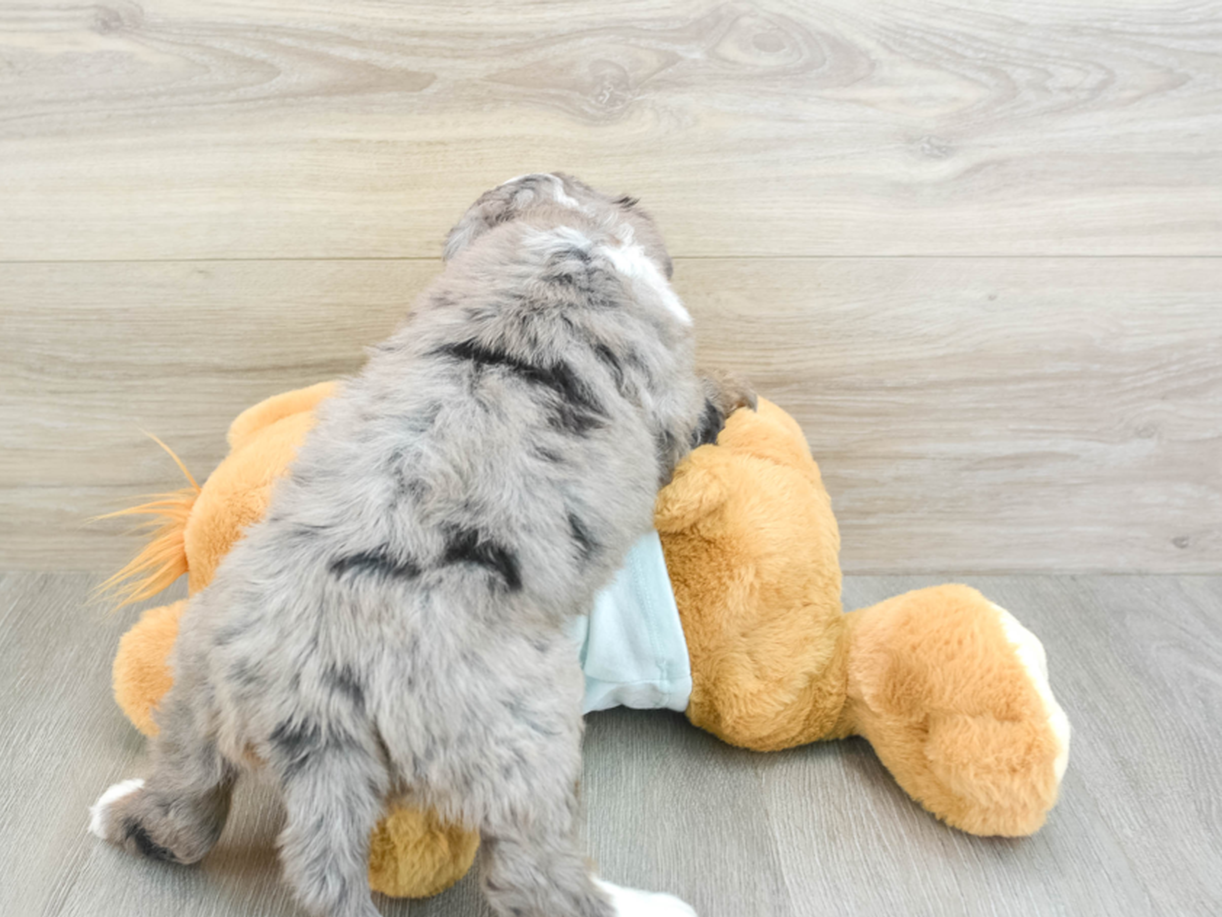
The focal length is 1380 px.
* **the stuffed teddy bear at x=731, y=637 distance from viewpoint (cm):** 71.5
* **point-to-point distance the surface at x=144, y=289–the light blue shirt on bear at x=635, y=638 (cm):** 38.4
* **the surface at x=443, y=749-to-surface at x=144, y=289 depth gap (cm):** 29.3
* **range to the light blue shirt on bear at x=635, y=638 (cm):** 70.2
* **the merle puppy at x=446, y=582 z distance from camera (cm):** 57.5
